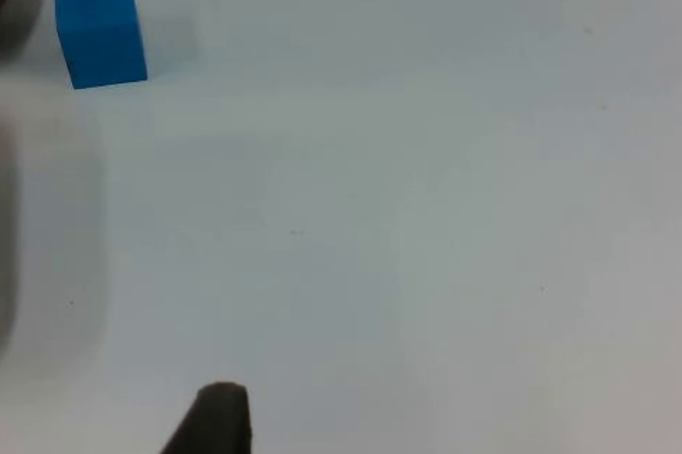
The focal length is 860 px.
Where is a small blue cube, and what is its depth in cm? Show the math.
Pixel: (102, 31)
Edges: (58, 36), (138, 25)
Span in the image = √((138 − 58)² + (36 − 25)²) = 81 px
Real span ≈ 4.8 cm
Depth = focal length × real span / span in the image = 860 × 4.8 / 81 = 51.0 cm
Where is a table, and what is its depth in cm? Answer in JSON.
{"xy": [432, 156], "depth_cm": 52.1}
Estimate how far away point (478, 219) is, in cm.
48.9
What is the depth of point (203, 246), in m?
0.48
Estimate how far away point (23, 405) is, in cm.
41.9
